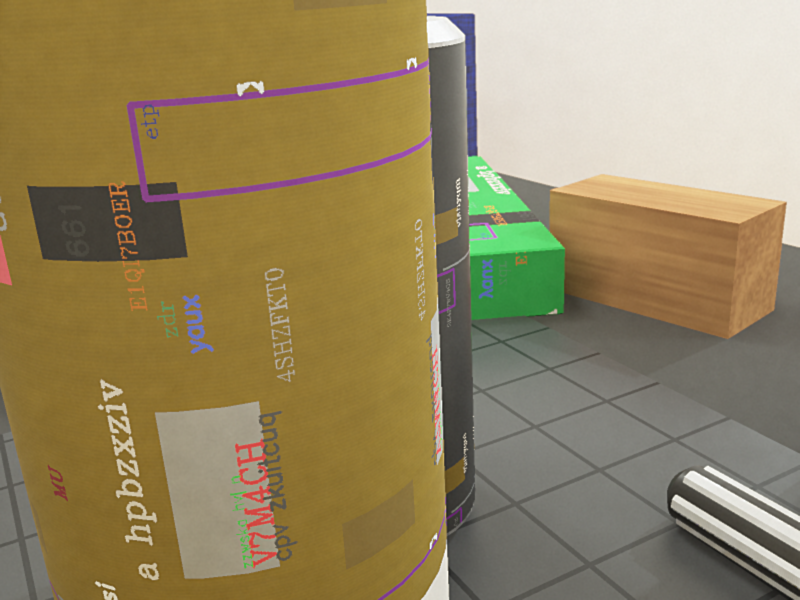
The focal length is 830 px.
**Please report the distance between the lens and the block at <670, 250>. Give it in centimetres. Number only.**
34.6

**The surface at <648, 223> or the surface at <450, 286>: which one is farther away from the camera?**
surface at <648, 223>

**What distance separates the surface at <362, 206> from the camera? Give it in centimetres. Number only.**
11.4

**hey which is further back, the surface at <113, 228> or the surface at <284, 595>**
surface at <284, 595>

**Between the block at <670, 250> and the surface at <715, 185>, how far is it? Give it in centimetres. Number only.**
228.2

